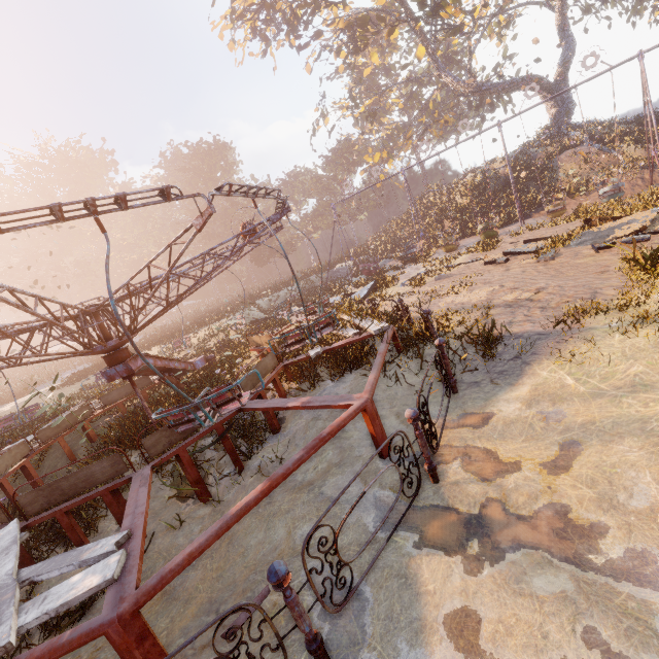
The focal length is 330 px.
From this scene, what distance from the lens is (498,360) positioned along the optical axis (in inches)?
225

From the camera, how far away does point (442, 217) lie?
29.3 metres

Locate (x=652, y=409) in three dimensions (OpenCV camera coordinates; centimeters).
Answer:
(350, 87, 358)

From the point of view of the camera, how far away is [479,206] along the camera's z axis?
85.8 feet

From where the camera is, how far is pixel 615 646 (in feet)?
6.88

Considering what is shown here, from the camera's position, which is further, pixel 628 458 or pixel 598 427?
pixel 598 427

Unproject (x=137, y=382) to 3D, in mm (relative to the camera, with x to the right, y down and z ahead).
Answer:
(-6311, 1743, 10828)

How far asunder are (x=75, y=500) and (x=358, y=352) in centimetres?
590

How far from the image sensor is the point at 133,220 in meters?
61.7

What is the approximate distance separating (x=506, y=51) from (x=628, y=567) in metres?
40.4

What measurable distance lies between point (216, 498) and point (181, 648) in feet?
12.9

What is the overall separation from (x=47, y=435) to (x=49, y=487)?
17.7ft

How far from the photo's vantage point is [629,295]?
6.20 meters

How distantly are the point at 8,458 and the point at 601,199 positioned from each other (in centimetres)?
2644

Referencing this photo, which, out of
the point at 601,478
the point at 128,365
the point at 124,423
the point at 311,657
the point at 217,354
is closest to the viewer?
the point at 311,657

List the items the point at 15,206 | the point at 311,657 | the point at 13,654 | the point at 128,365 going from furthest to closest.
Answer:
the point at 15,206 > the point at 128,365 > the point at 13,654 > the point at 311,657

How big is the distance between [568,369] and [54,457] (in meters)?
13.3

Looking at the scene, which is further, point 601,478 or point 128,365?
point 128,365

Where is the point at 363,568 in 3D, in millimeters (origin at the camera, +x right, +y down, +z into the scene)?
(334, 2319, 3191)

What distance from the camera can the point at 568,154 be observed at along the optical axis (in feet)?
78.6

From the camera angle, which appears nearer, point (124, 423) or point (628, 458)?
point (628, 458)

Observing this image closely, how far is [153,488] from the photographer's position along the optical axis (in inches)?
263

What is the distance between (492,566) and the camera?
2797 millimetres
